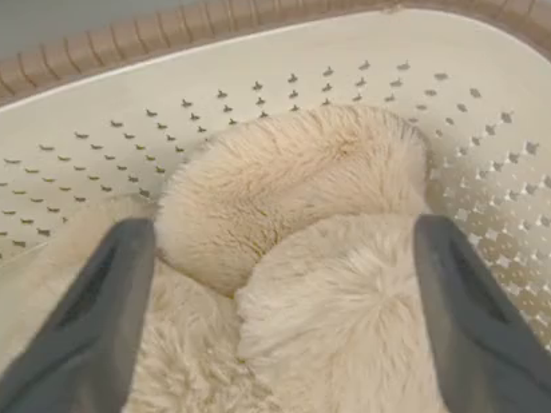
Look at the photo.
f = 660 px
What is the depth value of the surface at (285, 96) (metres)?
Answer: 0.248
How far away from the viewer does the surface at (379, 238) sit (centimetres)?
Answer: 22.8
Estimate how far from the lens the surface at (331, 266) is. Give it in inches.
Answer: 8.9
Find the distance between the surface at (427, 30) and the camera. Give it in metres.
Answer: 0.207
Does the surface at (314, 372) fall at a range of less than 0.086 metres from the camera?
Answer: Nope.
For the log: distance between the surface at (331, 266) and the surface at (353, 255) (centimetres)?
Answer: 0.9
